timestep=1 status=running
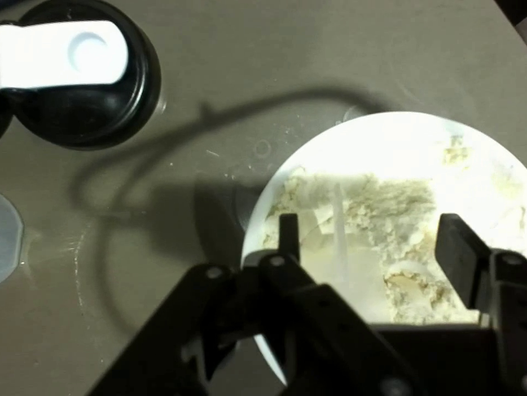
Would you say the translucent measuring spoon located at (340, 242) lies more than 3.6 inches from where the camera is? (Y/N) Y
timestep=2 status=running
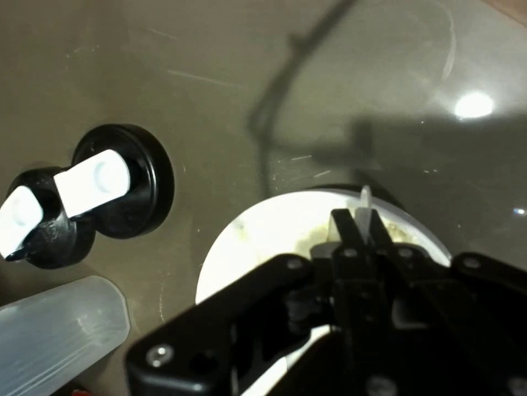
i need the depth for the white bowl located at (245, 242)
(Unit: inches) 9.2
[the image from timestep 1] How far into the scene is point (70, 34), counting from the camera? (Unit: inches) 9.2
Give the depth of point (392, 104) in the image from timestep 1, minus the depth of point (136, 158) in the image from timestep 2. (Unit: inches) -2.0
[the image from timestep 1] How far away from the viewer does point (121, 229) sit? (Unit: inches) 11.1
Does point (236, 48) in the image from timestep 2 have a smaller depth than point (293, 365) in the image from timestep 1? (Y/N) N
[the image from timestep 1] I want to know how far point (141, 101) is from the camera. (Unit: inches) 10.4
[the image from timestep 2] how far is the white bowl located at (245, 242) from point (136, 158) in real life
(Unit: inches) 5.2
